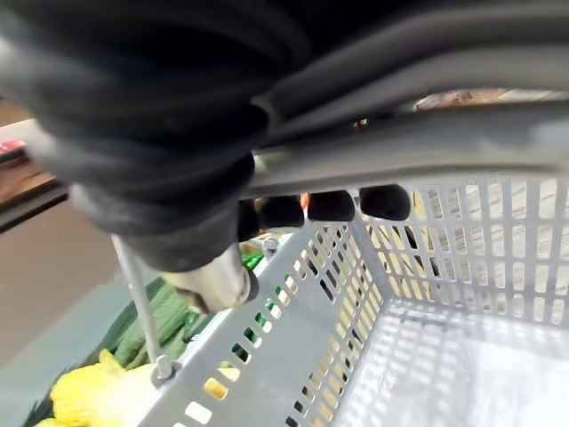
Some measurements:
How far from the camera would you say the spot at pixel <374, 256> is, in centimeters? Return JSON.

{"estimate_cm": 31.6}

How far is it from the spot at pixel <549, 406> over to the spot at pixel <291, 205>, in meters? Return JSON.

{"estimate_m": 0.288}

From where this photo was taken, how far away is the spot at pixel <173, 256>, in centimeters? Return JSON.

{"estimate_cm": 7.1}

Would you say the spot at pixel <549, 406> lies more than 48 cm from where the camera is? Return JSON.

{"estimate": false}

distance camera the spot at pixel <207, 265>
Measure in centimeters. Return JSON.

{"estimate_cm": 7.9}

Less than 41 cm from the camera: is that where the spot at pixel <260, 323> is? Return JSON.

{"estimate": true}

